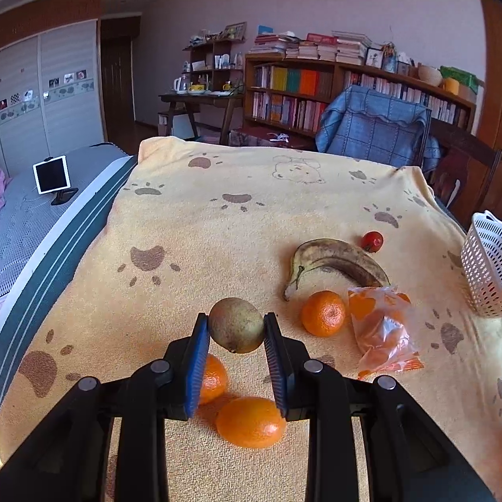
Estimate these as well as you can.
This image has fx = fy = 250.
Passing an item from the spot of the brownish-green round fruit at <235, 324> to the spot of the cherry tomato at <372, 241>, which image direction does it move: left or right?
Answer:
right
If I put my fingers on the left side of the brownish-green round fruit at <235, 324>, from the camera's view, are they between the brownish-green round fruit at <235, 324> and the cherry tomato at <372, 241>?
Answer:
no
